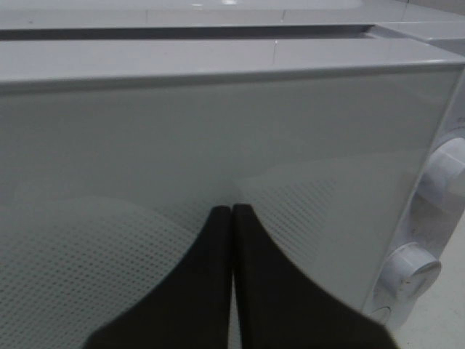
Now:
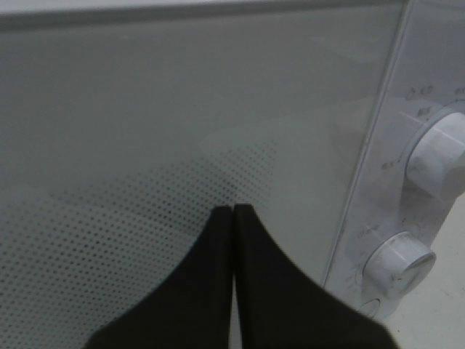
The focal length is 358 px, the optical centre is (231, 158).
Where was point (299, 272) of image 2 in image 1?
on the gripper
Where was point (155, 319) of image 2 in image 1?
on the gripper
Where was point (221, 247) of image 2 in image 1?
on the gripper
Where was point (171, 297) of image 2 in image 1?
on the gripper
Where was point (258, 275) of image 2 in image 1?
on the gripper
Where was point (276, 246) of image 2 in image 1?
on the gripper
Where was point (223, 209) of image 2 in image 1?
on the gripper
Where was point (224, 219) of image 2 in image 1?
on the gripper
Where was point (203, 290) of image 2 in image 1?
on the gripper
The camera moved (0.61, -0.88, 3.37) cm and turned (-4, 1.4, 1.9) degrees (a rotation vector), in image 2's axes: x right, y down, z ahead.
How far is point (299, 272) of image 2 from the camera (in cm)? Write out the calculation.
In image 1: it moves with the camera, so can't triangulate
Depth ≈ 7.8 cm
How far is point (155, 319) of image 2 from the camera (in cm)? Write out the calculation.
In image 1: it moves with the camera, so can't triangulate
Depth ≈ 6.1 cm
